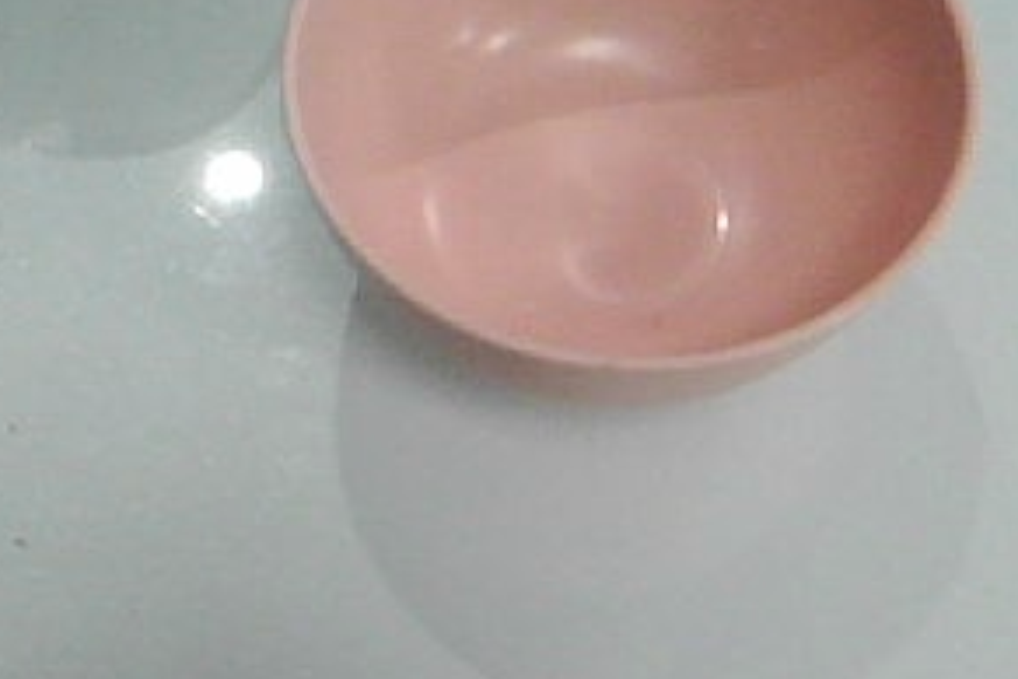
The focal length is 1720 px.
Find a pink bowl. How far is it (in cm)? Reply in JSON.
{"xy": [627, 85], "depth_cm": 38.7}
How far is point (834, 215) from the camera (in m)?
0.35
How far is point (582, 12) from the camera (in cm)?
39.0
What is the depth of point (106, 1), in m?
0.42
